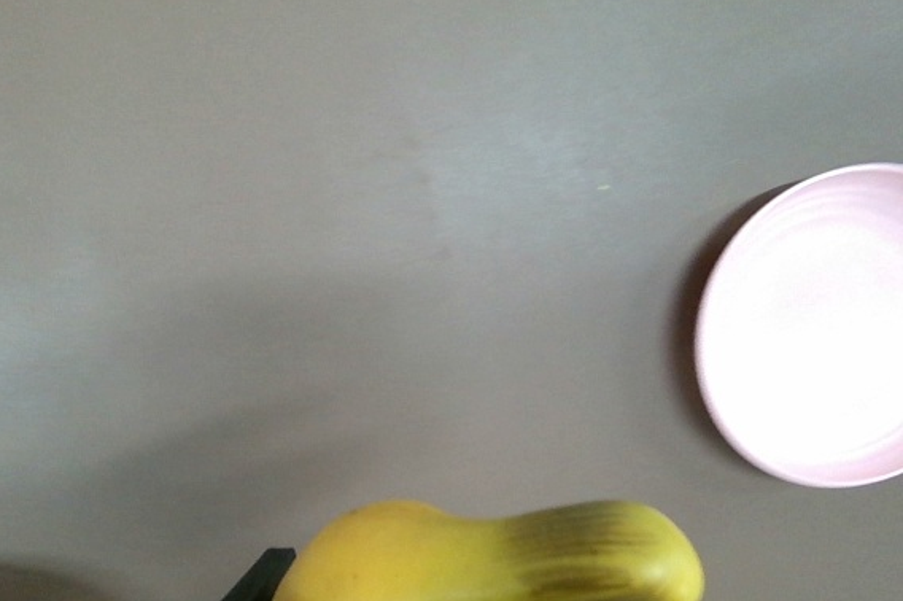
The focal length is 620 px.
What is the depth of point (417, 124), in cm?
36.4
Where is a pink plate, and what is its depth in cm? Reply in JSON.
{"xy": [798, 339], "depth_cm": 38.4}
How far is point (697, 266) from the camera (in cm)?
38.3
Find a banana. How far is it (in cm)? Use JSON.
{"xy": [406, 598], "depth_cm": 10.8}
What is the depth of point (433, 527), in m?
0.118
